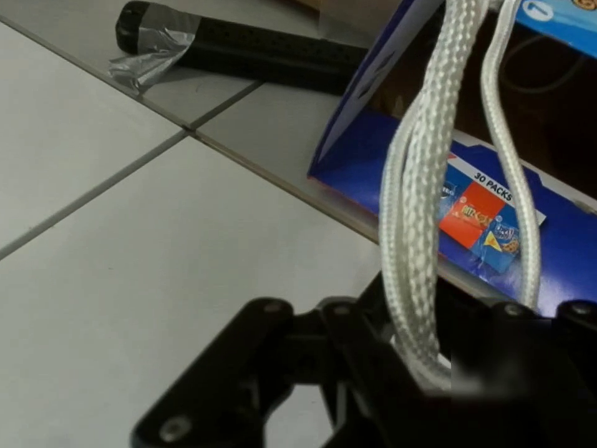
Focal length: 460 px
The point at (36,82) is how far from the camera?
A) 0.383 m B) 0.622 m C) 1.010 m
A
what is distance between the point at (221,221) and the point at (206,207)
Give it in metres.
0.016 m
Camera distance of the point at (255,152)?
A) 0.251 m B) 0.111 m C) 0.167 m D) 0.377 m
D
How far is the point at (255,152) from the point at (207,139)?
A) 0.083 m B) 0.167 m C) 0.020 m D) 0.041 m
D
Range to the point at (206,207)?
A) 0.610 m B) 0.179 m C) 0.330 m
C
